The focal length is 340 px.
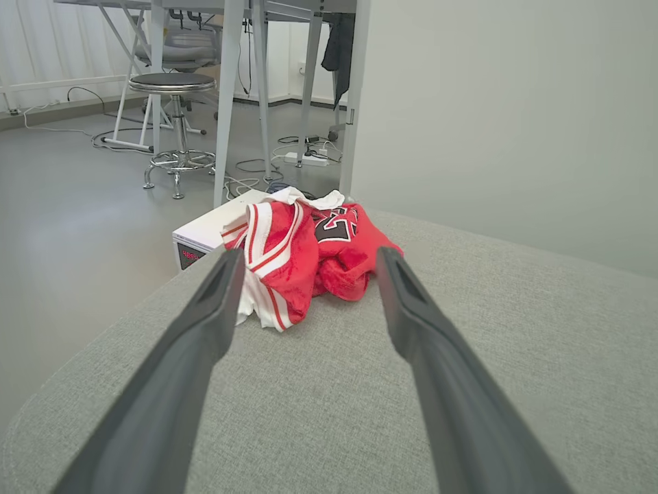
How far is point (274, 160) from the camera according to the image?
185.9 cm

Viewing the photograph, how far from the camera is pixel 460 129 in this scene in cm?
66.9

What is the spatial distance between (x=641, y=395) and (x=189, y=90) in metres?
1.350

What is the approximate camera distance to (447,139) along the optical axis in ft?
2.257

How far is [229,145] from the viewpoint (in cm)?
203.6

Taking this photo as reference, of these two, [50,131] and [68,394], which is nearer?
[68,394]

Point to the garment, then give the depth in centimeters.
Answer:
(305, 258), 32.5 centimeters

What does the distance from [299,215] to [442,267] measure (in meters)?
0.181

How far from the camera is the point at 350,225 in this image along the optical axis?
1.213ft

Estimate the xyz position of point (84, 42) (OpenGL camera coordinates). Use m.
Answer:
(-1.914, 1.613, -2.346)

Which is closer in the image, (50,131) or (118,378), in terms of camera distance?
(118,378)

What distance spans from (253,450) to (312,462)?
0.041 m

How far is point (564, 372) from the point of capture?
0.940ft

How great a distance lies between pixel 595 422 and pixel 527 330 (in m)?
0.088

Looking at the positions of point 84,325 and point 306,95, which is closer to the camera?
point 84,325

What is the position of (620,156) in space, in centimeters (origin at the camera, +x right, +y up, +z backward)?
(48.1, 15.0, -57.4)

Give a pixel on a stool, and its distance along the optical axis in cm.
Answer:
(173, 79), 119.6 cm

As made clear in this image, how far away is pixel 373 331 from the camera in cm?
30.9

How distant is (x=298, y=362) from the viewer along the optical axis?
10.93 inches
